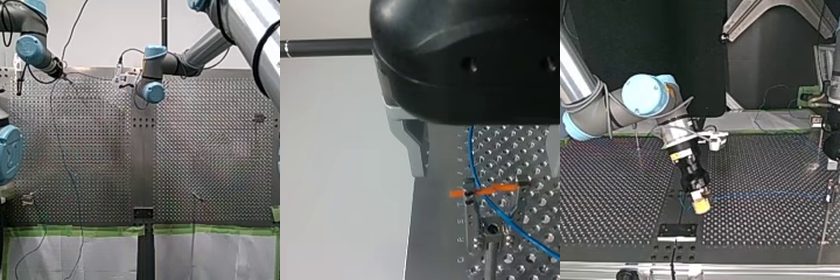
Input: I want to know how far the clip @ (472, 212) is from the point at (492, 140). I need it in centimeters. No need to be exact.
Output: Going straight from the clip @ (472, 212) to the point at (492, 140) covers 25 cm.
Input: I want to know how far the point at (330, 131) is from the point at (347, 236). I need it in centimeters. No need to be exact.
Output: Going straight from the point at (330, 131) to the point at (347, 236) covers 44 cm.
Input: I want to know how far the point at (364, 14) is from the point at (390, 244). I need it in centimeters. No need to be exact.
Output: Going straight from the point at (364, 14) to the point at (390, 244) covers 123 cm.
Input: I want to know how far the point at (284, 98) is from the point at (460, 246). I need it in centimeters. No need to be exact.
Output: Going straight from the point at (284, 98) to the point at (460, 246) covers 133 cm.
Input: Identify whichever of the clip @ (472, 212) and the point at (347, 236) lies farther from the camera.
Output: Between the clip @ (472, 212) and the point at (347, 236), the greater distance from the camera belongs to the point at (347, 236).
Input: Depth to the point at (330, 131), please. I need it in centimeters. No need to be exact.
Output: Looking through the camera, the point at (330, 131) is about 130 cm away.
